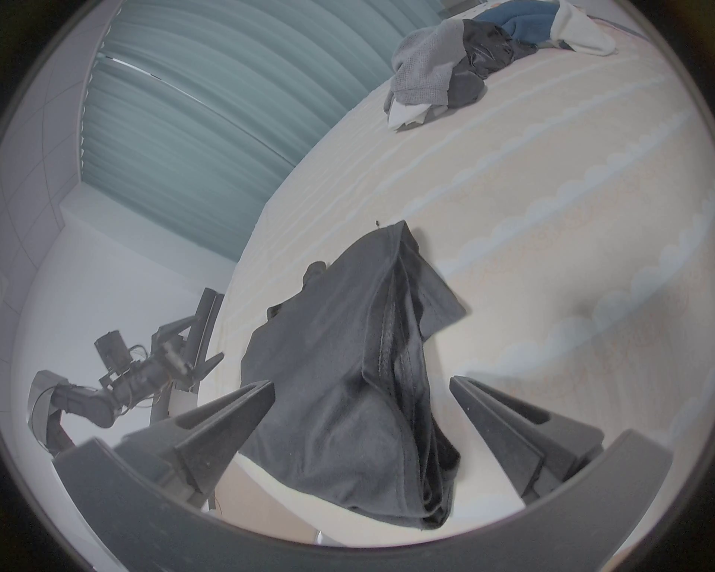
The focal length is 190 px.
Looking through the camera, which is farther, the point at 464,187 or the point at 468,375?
the point at 464,187

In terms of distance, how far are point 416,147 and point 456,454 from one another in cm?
31.6

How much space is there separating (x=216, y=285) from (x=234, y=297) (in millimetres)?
1821

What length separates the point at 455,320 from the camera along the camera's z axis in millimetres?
112

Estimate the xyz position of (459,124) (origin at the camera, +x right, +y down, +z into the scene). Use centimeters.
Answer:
(12.7, -20.1, 17.9)

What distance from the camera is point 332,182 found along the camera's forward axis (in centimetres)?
38.9

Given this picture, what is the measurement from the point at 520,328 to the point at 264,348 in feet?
0.916

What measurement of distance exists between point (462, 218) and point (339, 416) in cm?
17.3

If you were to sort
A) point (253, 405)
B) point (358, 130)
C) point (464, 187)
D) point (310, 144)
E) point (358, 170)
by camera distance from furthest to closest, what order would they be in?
point (310, 144) → point (358, 130) → point (358, 170) → point (464, 187) → point (253, 405)

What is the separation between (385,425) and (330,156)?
0.665 meters

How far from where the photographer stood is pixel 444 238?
0.468ft

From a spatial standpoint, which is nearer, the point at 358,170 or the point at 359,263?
the point at 359,263

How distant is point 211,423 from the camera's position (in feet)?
0.148

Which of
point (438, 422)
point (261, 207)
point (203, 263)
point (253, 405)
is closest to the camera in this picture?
point (253, 405)

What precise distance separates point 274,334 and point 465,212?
10.00 inches

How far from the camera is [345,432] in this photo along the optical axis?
10.9 cm

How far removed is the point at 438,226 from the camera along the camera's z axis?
0.151 meters

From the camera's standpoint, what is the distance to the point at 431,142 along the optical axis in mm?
203

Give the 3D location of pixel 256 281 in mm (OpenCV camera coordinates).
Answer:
(-287, -14, 509)

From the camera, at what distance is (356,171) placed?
32.0 cm

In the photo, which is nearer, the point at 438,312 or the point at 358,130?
the point at 438,312

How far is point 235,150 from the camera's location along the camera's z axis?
3.860 feet

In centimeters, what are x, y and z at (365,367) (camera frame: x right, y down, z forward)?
(0.5, 4.9, 11.1)
